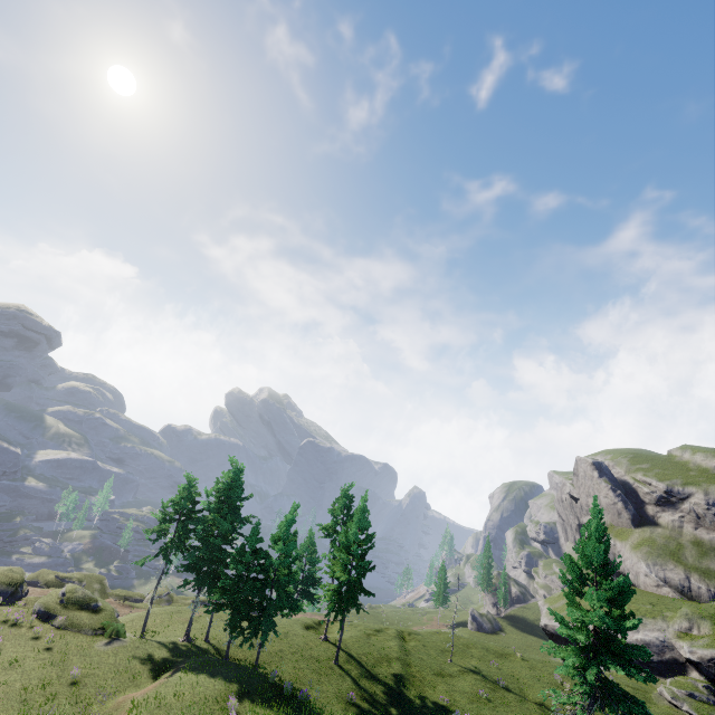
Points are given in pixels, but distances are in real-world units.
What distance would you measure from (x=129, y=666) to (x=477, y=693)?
2656 cm

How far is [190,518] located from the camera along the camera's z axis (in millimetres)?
31203

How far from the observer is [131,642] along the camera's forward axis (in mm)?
25656

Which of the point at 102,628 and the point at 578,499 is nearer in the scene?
the point at 102,628

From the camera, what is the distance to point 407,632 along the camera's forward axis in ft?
126

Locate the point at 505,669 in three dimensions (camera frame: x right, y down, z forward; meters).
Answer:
(14.12, 29.78, 34.09)

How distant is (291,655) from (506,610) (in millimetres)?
63035

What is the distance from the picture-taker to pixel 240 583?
25562 mm

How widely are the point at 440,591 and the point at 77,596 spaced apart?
66.6 metres

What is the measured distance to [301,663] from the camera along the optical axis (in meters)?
28.4

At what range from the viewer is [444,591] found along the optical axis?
73.2 metres

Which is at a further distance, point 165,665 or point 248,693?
point 165,665

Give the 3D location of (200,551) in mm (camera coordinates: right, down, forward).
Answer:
(-12520, 15461, 28516)

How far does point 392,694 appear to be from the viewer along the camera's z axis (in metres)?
27.3

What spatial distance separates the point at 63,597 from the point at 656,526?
258ft

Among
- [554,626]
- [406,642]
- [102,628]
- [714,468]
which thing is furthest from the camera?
[714,468]

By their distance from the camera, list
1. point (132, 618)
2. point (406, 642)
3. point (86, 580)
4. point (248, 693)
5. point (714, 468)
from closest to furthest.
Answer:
point (248, 693) → point (132, 618) → point (406, 642) → point (86, 580) → point (714, 468)

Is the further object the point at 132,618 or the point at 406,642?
the point at 406,642

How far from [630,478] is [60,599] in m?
82.6

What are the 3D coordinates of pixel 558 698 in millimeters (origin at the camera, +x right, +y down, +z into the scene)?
(10877, 18512, 19391)

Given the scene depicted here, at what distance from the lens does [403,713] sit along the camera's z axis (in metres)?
25.5

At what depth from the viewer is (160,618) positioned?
33.5 metres

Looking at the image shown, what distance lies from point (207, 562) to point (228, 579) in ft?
12.1
